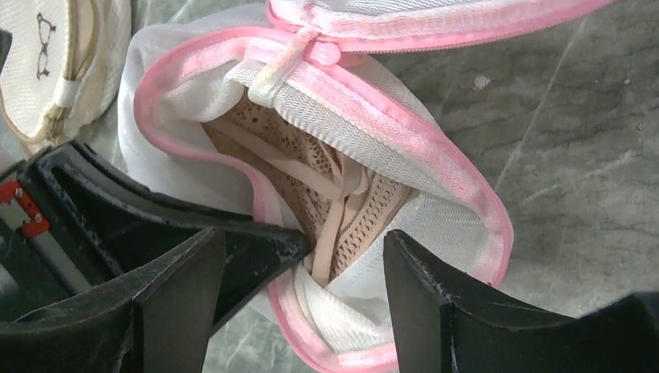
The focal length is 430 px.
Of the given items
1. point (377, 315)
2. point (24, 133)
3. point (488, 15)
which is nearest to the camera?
point (488, 15)

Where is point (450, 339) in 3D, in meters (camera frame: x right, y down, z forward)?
(0.021, 0.026, 0.074)

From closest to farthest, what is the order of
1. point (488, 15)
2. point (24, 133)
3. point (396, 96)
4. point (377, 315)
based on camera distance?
point (488, 15) < point (396, 96) < point (377, 315) < point (24, 133)

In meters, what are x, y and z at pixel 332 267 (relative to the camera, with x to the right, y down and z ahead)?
(0.001, 0.039, 0.207)

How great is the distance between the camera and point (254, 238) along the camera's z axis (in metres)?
0.203

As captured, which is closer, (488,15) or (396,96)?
(488,15)

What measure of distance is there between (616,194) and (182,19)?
0.933 feet

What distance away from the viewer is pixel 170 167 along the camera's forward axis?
0.206 metres

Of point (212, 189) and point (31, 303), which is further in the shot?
point (212, 189)

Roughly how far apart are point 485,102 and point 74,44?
0.946 ft

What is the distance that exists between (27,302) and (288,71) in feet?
0.412

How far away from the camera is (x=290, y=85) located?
0.491 ft

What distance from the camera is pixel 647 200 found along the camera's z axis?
169 mm

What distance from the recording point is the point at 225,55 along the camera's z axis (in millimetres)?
175

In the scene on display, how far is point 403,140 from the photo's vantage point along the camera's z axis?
151 millimetres

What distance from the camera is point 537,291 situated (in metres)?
0.192

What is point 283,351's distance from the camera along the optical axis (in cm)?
27.1

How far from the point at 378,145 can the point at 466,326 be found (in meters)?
0.096

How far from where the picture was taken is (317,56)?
0.150 meters

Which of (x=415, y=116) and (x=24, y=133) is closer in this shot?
(x=415, y=116)

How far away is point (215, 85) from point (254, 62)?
0.029 meters

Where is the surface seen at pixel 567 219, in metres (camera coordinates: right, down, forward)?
(0.101, 0.014, 0.184)

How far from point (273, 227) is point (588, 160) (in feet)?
0.463
